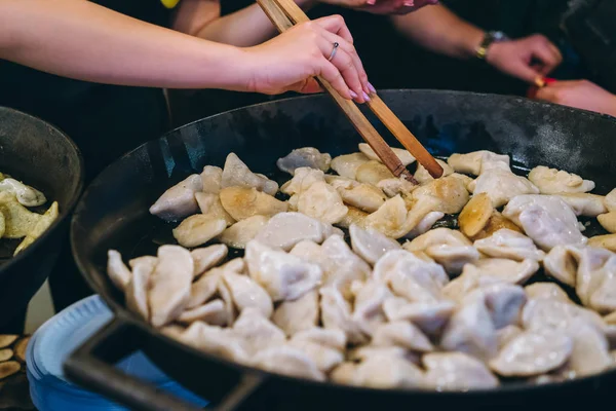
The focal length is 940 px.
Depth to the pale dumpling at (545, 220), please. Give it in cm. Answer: About 90.5 centimeters.
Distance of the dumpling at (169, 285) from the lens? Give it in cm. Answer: About 80.8 centimeters.
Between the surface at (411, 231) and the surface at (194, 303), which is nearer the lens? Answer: The surface at (194, 303).
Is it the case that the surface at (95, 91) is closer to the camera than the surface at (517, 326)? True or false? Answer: False.
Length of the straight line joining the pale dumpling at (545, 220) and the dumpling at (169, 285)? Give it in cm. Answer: About 36.4 centimeters.
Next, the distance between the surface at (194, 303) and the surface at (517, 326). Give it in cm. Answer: About 27.2 centimeters.
